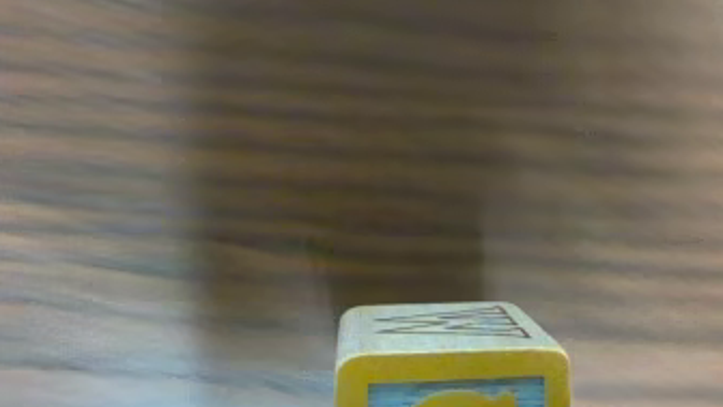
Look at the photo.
Find the distance between pixel (65,296) and the camera. Answer in cm. Use a full sentence.
In this image, the depth of pixel (65,296) is roughly 13.1 cm.
How far off is pixel (39,382) from whoever took this picture? Answer in cm. Use a full sentence.
The estimated depth of pixel (39,382) from the camera is 13.1 cm.
At what distance from the camera does pixel (424,339) appear? Answer in cm. Use a full sentence.
The distance from the camera to pixel (424,339) is 9.2 cm.
